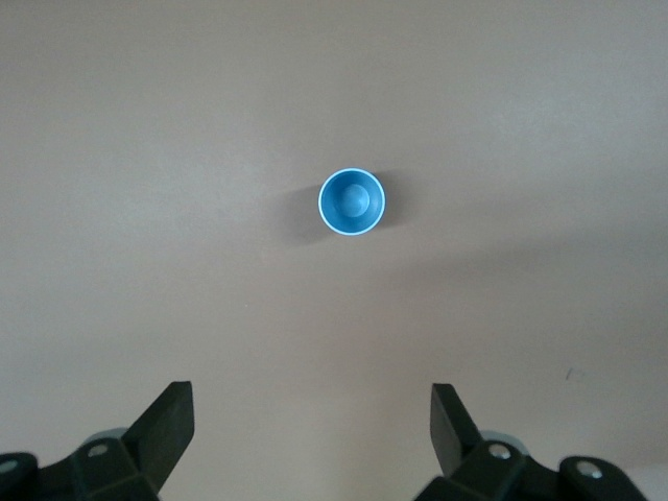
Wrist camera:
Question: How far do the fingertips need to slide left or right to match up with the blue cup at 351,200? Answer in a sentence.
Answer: Seen from the wrist camera, the blue cup at 351,200 is offset from the fingertips by 2.9 centimetres right.

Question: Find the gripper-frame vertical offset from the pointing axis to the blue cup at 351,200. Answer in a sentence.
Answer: The TCP, moving up or down in the gripper's frame to center on the blue cup at 351,200, needs to go 10.2 centimetres up.

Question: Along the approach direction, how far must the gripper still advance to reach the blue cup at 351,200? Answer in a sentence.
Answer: Along where the gripper points, the separation between its tips and the blue cup at 351,200 is 40.3 centimetres.

